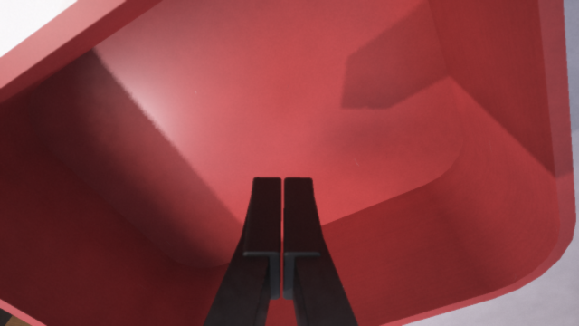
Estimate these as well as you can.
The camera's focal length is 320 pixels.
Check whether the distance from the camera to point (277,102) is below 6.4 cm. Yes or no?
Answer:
no
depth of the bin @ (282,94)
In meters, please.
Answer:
Looks like 0.152 m.
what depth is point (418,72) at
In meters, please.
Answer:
Maybe 0.147 m.
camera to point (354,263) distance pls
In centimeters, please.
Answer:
Looks like 16.7 cm.
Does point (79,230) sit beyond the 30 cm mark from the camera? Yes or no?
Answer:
no
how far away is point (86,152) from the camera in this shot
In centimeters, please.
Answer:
About 16.7 cm from the camera.
